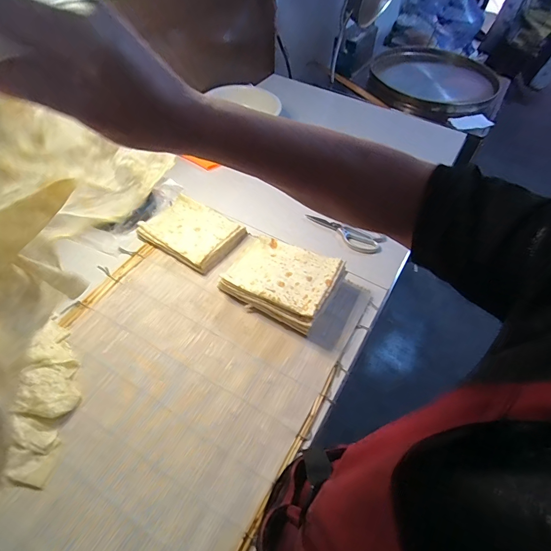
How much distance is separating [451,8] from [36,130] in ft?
8.610

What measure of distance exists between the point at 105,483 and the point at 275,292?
1.399ft

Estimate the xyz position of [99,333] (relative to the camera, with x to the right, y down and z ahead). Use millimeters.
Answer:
(-353, 118, 701)

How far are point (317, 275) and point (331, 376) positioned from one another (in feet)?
0.680

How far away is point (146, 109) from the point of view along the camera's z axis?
236mm

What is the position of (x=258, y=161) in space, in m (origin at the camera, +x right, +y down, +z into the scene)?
(-0.014, -0.092, 0.283)

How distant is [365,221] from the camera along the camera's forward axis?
1.105 ft

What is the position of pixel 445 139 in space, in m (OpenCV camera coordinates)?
(0.710, -0.563, 1.434)

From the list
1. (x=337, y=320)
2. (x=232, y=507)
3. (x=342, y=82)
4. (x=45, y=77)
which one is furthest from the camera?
(x=342, y=82)

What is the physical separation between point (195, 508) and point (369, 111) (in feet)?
4.849

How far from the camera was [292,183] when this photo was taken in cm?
30.7

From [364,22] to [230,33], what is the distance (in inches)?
26.20

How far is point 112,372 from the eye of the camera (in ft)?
2.125

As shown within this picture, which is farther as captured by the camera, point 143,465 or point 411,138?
point 411,138

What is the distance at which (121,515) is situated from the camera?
1.696 ft

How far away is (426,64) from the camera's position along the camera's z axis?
1820mm

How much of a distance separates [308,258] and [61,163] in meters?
0.557

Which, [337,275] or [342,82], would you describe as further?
[342,82]

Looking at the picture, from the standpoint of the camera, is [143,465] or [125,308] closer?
[143,465]

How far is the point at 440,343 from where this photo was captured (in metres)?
1.704

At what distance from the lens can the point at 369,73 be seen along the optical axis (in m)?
1.655

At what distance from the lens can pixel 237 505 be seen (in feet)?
1.722

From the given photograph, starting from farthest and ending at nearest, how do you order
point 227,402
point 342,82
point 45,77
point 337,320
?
point 342,82
point 337,320
point 227,402
point 45,77
